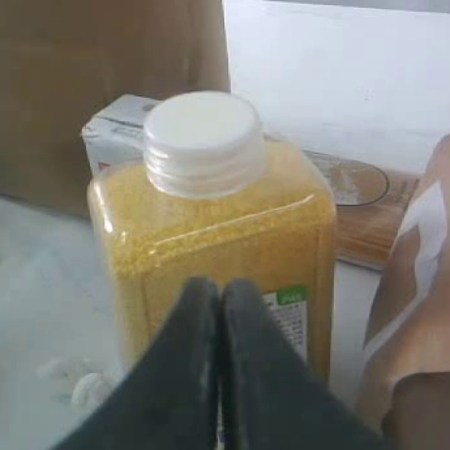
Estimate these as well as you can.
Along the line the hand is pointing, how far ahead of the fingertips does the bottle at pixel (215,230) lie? About 88 millimetres along the axis.
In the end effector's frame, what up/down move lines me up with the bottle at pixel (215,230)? It's 25 millimetres down.
